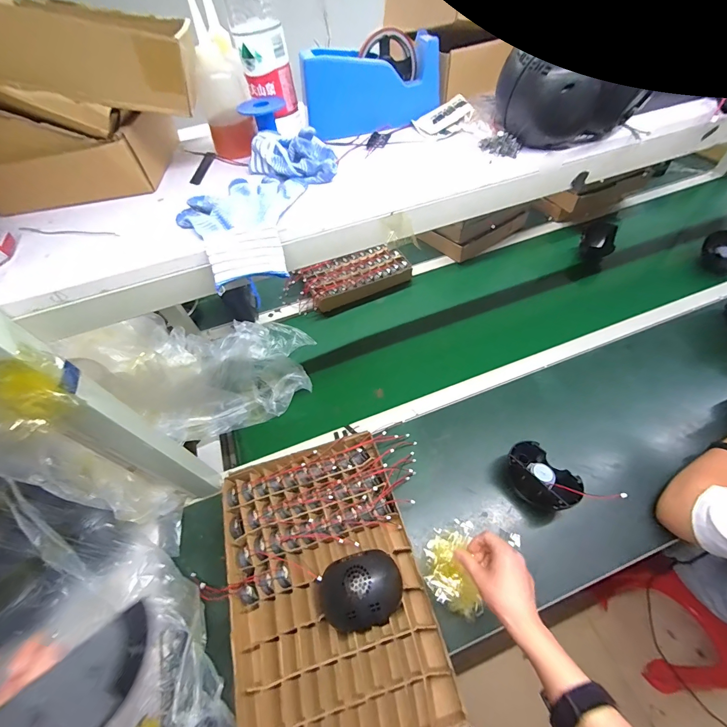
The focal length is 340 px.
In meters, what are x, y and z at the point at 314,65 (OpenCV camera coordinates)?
(-0.065, -0.395, 0.454)

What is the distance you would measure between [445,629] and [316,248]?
626 millimetres

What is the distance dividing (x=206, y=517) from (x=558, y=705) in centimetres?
62.9

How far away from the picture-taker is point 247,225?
0.368m

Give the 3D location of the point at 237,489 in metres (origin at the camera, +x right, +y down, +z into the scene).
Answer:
(-0.251, 0.249, 0.667)

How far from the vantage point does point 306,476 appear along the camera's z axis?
2.203ft

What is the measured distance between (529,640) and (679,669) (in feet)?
3.066

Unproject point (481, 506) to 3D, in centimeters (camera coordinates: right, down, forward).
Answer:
(23.0, 28.1, 66.0)

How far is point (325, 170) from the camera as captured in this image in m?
0.413

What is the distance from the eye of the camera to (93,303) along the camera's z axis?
1.194 ft

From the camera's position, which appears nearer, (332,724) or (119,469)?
(332,724)

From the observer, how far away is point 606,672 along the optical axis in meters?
0.951

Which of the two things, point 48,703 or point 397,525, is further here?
point 397,525

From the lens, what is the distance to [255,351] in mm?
925

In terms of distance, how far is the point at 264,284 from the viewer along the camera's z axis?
108.7cm

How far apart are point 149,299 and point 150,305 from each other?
0.033 feet

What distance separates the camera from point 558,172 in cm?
45.5

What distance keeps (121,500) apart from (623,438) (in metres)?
1.002

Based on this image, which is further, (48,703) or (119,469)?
(119,469)

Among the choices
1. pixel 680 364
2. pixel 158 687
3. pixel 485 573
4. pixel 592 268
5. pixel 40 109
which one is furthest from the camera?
pixel 592 268

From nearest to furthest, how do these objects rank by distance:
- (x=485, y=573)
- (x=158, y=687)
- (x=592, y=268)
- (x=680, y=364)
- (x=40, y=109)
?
(x=40, y=109), (x=485, y=573), (x=158, y=687), (x=680, y=364), (x=592, y=268)

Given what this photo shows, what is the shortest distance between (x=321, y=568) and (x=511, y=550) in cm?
32.6

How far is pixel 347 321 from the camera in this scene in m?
1.042
